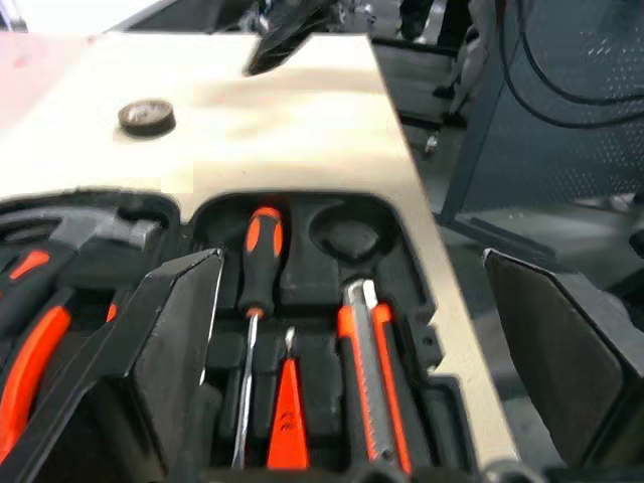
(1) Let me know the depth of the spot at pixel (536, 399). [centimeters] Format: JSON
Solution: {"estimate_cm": 7.9}
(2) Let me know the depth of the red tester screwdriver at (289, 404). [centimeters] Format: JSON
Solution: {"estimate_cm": 18.3}
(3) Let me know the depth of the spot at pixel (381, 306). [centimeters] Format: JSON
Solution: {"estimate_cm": 22.3}
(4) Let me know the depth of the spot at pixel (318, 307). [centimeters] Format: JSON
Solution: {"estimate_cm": 22.9}
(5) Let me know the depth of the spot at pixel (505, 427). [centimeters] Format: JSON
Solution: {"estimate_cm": 19.5}
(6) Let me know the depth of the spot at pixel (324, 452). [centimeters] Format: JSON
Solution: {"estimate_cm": 17.8}
